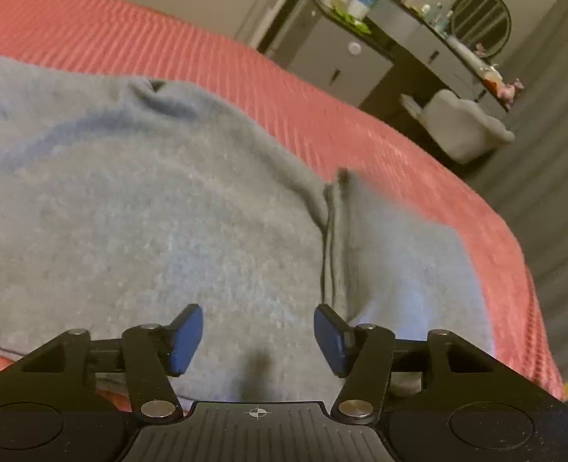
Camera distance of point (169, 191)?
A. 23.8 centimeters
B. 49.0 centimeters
A
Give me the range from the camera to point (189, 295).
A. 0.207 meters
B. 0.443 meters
A
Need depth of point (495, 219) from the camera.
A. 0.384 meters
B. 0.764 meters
B
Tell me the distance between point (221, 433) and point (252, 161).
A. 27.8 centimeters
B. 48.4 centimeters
A
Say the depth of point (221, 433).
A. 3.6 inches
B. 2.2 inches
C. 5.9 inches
B
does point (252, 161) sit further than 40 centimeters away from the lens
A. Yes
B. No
B
